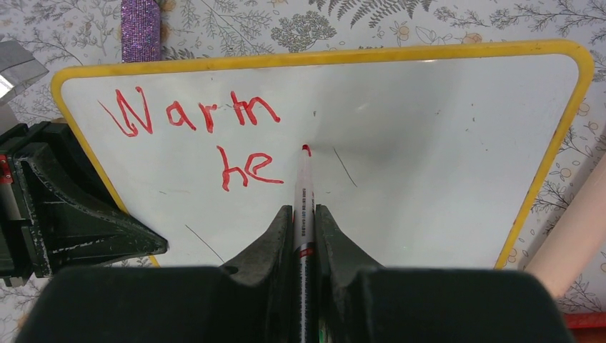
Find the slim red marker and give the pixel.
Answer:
[304, 189]

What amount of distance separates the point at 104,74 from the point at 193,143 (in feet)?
0.202

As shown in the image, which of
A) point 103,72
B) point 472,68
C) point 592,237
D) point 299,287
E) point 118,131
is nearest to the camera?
point 299,287

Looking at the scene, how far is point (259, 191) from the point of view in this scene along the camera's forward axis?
21.7 centimetres

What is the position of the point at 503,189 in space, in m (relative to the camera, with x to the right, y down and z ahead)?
(0.121, 0.009, 0.189)

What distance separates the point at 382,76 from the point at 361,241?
125 millimetres

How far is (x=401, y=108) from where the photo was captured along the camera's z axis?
167mm

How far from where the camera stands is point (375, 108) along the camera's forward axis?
0.169 m

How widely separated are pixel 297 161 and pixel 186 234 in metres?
0.126

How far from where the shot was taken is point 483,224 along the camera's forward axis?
0.679 ft

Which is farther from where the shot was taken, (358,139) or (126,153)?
(126,153)

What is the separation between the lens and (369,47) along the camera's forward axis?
34.4 centimetres

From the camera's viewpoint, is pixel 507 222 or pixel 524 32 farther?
pixel 524 32

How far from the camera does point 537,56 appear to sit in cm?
14.4

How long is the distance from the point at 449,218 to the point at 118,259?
0.255 meters

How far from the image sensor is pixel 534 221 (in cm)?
28.9

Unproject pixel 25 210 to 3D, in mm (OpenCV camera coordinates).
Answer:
(-184, 23, 200)

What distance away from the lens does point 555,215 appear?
287mm

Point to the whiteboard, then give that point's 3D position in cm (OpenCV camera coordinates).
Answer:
(429, 179), at (7.7, 0.2, 19.2)
